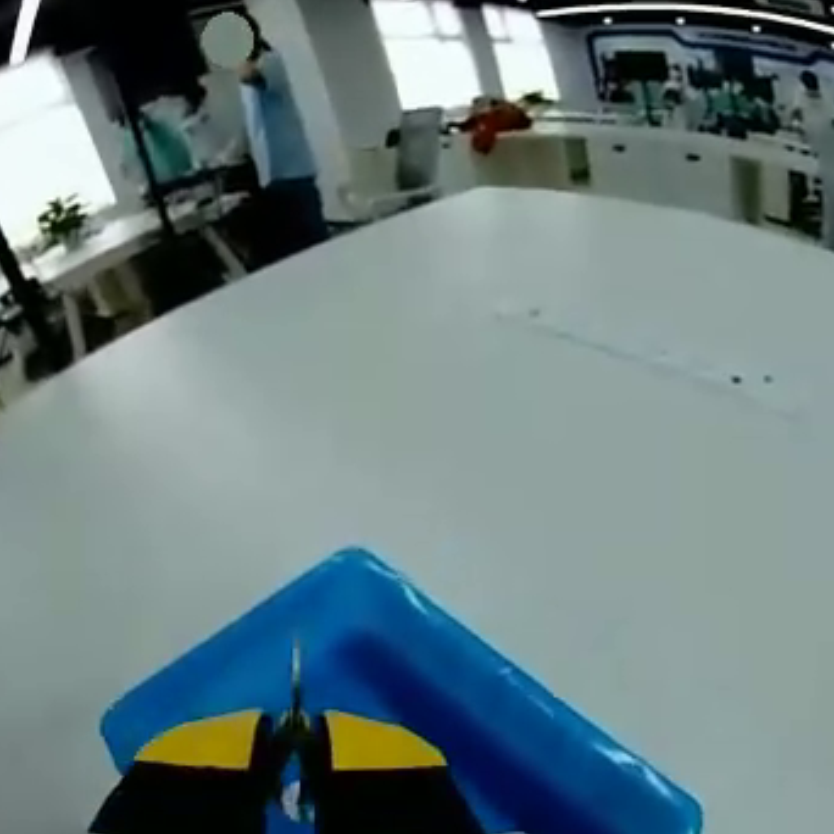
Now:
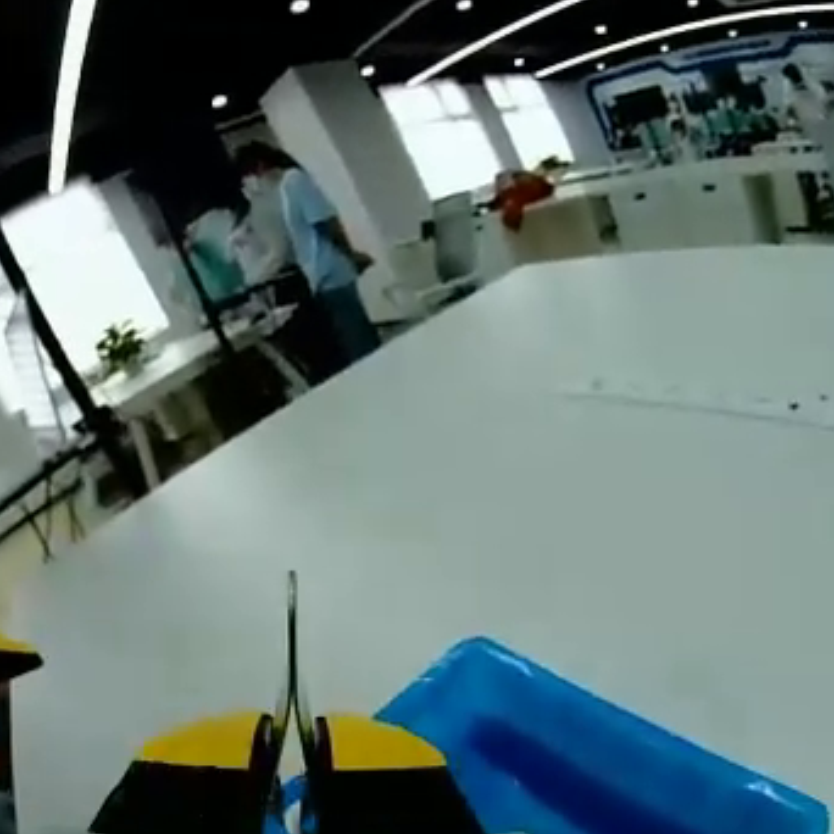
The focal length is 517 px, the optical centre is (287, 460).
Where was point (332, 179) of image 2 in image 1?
[304, 77]
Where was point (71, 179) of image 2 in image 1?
[34, 51]
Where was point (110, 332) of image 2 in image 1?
[54, 205]
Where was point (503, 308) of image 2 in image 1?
[455, 223]
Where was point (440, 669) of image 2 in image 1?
[317, 574]
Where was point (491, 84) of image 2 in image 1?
[488, 12]
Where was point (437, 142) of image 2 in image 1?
[420, 57]
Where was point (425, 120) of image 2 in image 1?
[412, 35]
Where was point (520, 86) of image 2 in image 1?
[518, 20]
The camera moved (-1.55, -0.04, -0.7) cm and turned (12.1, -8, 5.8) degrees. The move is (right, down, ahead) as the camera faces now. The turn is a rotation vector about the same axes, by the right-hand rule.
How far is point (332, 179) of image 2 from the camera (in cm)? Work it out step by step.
Match in image 1: (304, 77)
Lens distortion: too large to triangulate
Estimated depth ≈ 352.5 cm
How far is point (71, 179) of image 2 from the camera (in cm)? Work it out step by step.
Match in image 1: (34, 51)
Lens distortion: too large to triangulate
Estimated depth ≈ 366.4 cm
